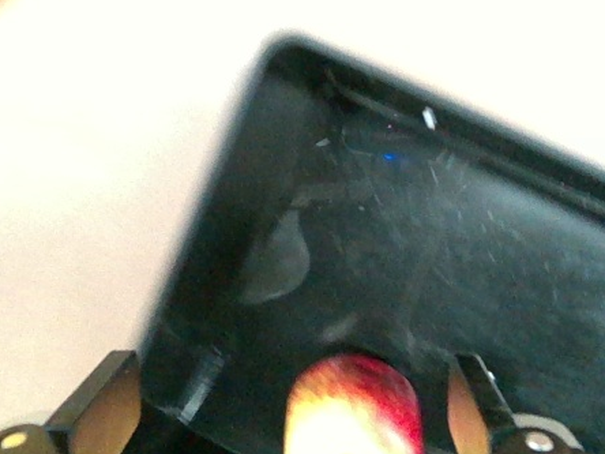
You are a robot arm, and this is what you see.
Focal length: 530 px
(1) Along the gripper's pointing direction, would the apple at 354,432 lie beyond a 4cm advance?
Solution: yes
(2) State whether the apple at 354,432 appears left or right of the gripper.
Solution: right
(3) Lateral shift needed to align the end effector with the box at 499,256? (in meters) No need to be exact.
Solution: right: 0.10m
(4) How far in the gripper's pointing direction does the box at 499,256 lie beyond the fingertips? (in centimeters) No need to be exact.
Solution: about 12cm
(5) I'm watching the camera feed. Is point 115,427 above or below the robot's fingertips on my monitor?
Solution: below
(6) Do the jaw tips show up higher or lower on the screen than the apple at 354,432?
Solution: higher
